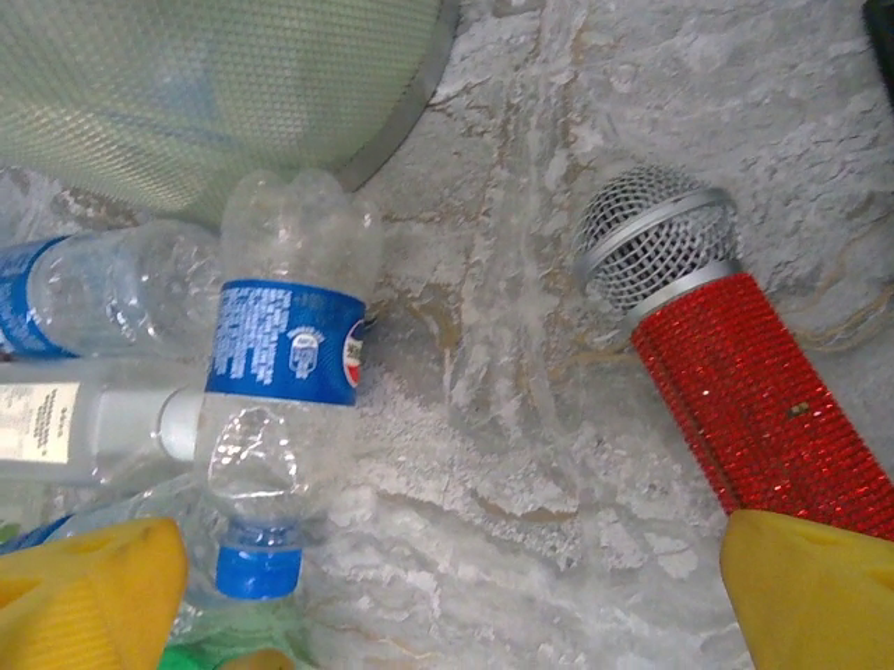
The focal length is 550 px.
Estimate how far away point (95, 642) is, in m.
0.072
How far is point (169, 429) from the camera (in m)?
0.221
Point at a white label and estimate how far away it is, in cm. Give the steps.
Position in the image: (35, 411)
Opposite edges: (39, 384), (39, 462)
Span in pixels = 462 − 384 = 78 px
True span ≈ 3.4 cm
Distance = focal length × true span / span in pixels = 550 × 3.4 / 78 = 24.0 cm
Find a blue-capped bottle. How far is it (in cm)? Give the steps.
Position in the image: (299, 244)
Opposite edges: (260, 598), (310, 171)
Span in pixels = √((310 − 260)² + (598 − 171)²) = 430 px
True span ≈ 15.5 cm
Distance = focal length × true span / span in pixels = 550 × 15.5 / 430 = 19.8 cm
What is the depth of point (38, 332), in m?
0.251
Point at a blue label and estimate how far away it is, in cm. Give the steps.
Position in the image: (289, 338)
Opposite edges: (216, 334), (359, 348)
Span in pixels = √((359 − 216)² + (348 − 334)²) = 144 px
True span ≈ 5.1 cm
Distance = focal length × true span / span in pixels = 550 × 5.1 / 144 = 19.5 cm
